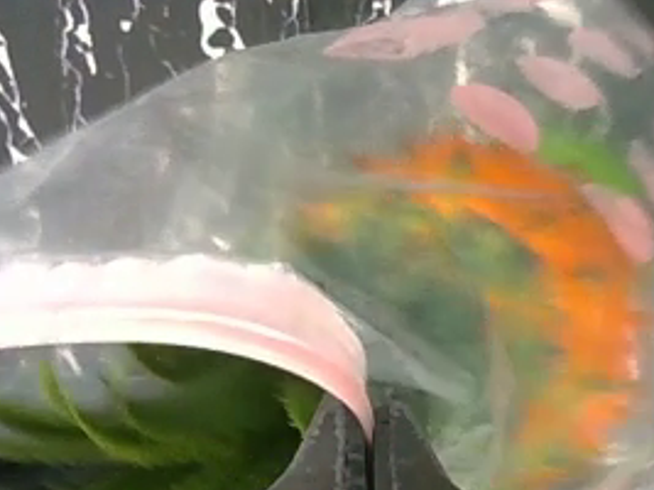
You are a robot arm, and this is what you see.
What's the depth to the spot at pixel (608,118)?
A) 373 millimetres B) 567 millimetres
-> A
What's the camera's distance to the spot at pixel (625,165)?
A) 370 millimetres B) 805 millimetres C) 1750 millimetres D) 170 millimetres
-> A
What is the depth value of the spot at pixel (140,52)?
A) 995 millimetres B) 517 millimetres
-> B
